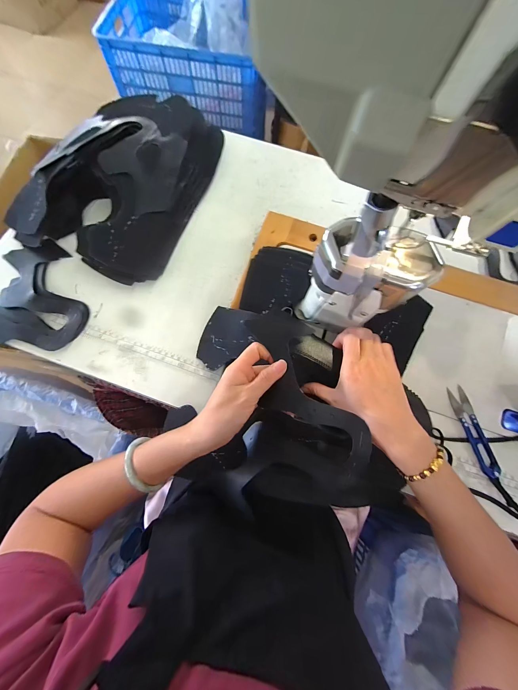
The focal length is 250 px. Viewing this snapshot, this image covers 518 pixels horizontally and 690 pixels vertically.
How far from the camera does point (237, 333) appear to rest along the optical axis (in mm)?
354

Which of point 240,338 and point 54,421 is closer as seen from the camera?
point 240,338

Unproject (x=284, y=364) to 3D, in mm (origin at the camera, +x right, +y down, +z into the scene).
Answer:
(29, 21, 282)

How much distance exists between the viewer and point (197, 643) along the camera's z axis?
0.525 ft

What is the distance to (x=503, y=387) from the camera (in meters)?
0.36

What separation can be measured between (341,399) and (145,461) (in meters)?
0.23

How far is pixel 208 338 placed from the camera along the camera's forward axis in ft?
1.24

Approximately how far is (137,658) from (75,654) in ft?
0.12

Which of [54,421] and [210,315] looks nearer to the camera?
[210,315]

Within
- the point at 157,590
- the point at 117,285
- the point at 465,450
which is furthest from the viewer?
the point at 117,285

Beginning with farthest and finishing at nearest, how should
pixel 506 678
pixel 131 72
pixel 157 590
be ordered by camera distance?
pixel 131 72, pixel 506 678, pixel 157 590

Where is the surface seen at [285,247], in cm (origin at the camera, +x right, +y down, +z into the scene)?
(4.2, -15.6, 40.6)

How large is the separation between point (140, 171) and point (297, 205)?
0.861 ft

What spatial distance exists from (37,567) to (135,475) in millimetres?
91

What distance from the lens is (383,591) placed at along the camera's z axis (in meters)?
0.46

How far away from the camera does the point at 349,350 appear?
282 millimetres

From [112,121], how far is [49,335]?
0.37 m

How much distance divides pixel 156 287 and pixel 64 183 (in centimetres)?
20.7

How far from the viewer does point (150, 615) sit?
0.542 ft

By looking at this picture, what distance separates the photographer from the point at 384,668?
0.42 meters

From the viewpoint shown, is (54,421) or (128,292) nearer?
(128,292)

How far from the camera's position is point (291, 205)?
459mm

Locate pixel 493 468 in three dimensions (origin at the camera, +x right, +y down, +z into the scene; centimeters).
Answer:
(31.5, 16.6, 34.2)
